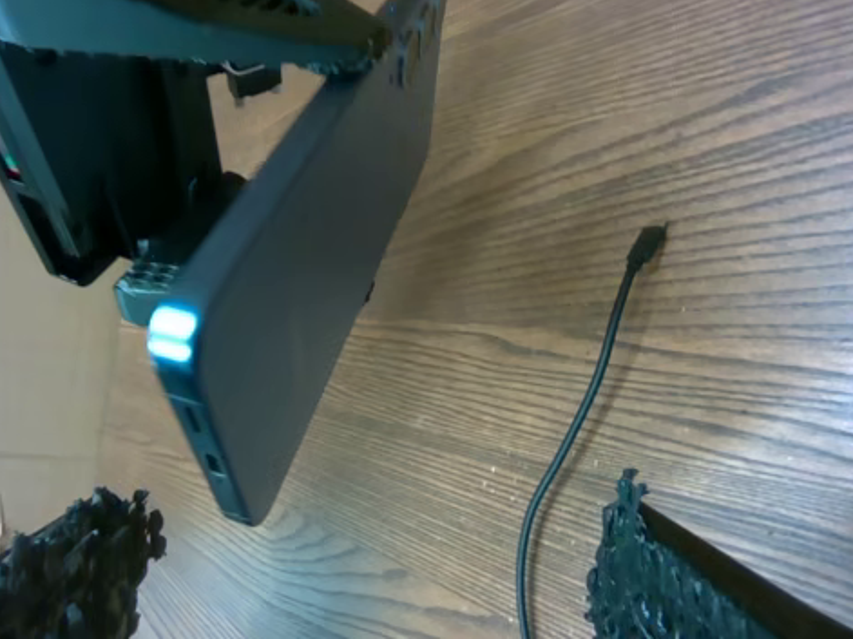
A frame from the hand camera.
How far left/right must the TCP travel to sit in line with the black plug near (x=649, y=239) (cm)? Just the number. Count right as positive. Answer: +13.1
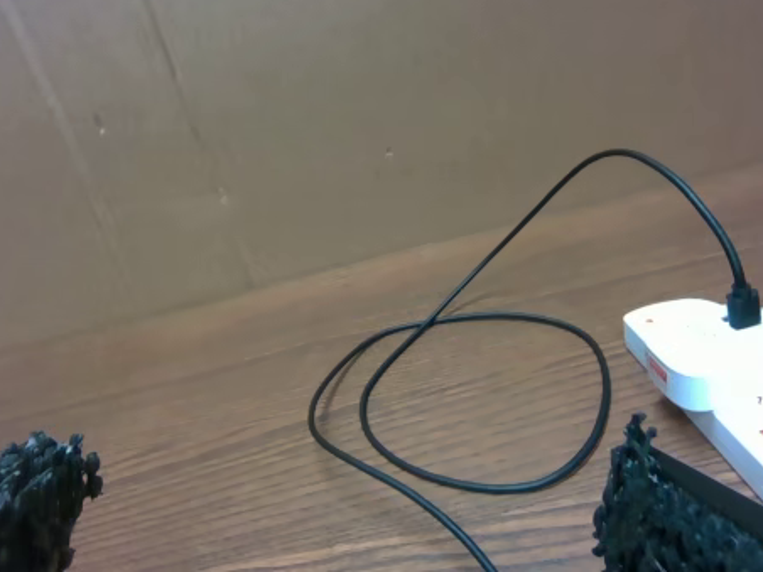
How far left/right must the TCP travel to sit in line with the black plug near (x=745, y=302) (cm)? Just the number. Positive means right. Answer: +22.7
